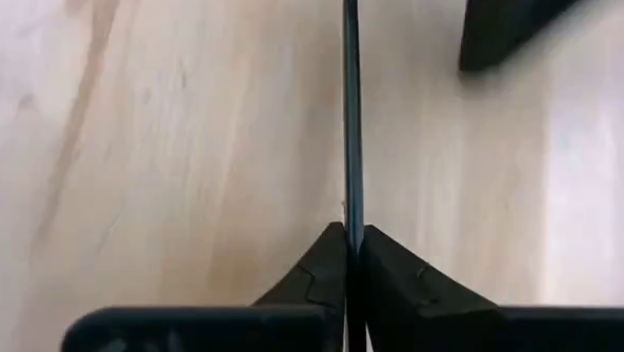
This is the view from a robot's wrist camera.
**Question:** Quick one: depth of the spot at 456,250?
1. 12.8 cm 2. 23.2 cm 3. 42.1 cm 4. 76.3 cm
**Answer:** 1. 12.8 cm

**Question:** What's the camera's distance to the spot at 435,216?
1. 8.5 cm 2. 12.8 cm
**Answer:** 2. 12.8 cm

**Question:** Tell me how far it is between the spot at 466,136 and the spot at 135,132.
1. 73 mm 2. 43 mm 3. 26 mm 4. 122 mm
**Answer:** 4. 122 mm

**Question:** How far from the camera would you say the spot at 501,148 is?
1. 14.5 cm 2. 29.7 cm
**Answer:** 1. 14.5 cm

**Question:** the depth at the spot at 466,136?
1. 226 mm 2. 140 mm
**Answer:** 2. 140 mm

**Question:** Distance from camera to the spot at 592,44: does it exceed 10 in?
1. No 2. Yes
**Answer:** 1. No

